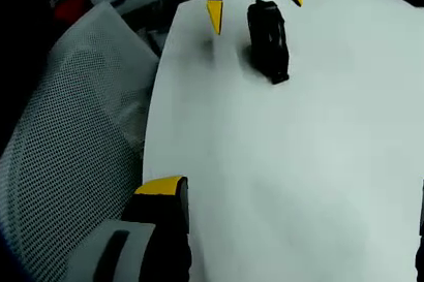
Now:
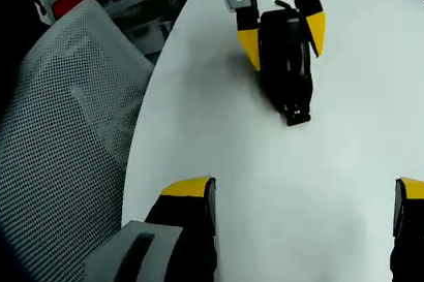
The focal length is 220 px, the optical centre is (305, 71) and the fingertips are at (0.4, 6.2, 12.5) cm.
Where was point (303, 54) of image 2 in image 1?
[280, 31]
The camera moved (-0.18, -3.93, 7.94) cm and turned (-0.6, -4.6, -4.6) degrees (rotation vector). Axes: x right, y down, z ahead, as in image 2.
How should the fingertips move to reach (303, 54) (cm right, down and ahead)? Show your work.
In image 1: (280, 31)
Lens distortion: small
Corrected for the turn = (280, 31) rotated by (0.6, 4.6, 4.6) degrees = (301, 28)
Shift in y = 28 − 54 = -26 px
Pixels from centre = 28 − 71 = -43 px
Depth = (focal length × move down − pixels from centre × move ahead) ÷ shift = (220 × (-3.93) − (-43) × 7.94) ÷ (-26) = (-864.6 − (-341.42)) ÷ (-26) = -523.18 ÷ (-26) = 20.1 cm
Right of the camera = (x − centre x) × depth ÷ focal length = (303 − 305) × 20.1 ÷ 220 = -0.2 cm
Down from the camera = (y − centre y) × depth ÷ focal length = (54 − 71) × 20.1 ÷ 220 = -1.6 cm
Offset = (right, down, depth) − fingertips = (-0.2, -1.6, 20.1) − (0.4, 6.2, 12.5) = (-0.6, -7.8, 7.6) cm
Would closing now pinch that exact spot? no
